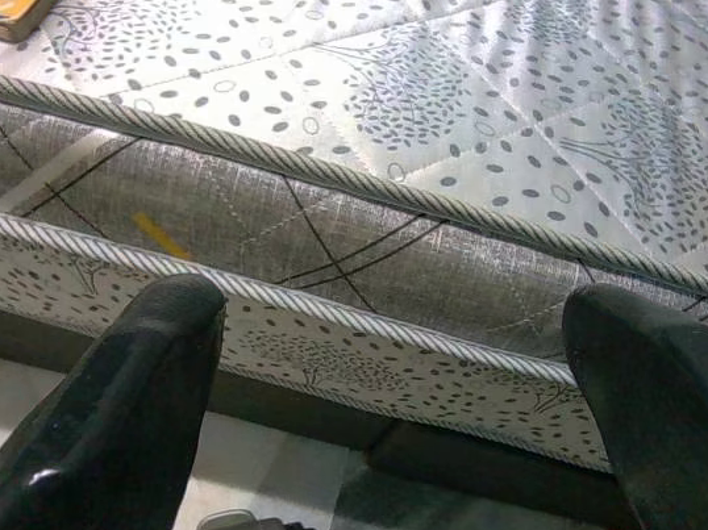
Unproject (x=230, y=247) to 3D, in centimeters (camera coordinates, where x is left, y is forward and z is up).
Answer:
(5.7, 24.8, 0.8)

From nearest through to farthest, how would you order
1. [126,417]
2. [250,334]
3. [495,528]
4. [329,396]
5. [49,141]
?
[126,417] < [49,141] < [250,334] < [329,396] < [495,528]

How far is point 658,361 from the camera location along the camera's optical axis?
0.236ft

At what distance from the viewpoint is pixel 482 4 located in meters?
0.309

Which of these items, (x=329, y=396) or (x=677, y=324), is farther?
(x=329, y=396)

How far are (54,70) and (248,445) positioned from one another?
0.429 m

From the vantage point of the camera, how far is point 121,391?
62 millimetres

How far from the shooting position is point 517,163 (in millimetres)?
247

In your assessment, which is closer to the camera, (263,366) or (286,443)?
(263,366)

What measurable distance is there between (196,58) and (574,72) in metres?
0.197

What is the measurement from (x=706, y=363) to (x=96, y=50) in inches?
10.27

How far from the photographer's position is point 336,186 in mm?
228

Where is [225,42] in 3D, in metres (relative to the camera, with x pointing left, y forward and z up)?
(0.062, 0.259, 0.108)

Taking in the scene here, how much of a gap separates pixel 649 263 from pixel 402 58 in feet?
0.505

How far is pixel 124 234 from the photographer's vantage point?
0.826 feet

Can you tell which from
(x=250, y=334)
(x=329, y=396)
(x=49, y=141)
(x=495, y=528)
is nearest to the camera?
(x=49, y=141)

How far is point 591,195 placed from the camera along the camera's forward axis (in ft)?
0.801

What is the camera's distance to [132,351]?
68mm

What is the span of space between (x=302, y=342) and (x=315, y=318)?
35 millimetres

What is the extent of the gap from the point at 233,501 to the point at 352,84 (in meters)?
0.444

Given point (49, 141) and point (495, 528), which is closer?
point (49, 141)

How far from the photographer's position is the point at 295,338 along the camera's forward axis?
0.296 meters

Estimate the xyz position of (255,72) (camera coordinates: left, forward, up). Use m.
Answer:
(0.046, 0.251, 0.090)
